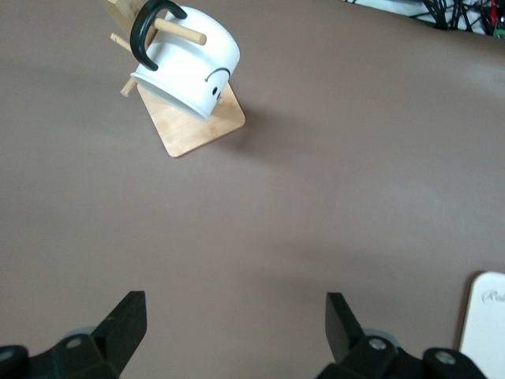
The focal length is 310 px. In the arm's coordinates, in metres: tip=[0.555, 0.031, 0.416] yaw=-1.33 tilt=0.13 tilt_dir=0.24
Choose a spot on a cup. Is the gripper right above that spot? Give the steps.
Cup: pixel (188, 74)
Spot straight below the gripper: (250, 234)
Gap right in the image ≈ -0.053 m
Gap up in the image ≈ 0.184 m
Image right, in the arm's axes = (cos(yaw), sin(yaw)) = (cos(-1.33), sin(-1.33)) = (0.238, -0.971)
Image up, in the arm's axes = (-sin(yaw), cos(yaw)) = (0.971, 0.238)
Move = gap right × image right + gap up × image up = -0.053 × (0.238, -0.971) + 0.184 × (0.971, 0.238) = (0.166, 0.095) m
New position = tip + move = (0.555, 0.031) + (0.166, 0.095) = (0.721, 0.126) m
Distance to move = √(0.166² + 0.095²) = 0.191 m
Lined up (within 0.02 m)? 0.191 ≥ 0.02, so no
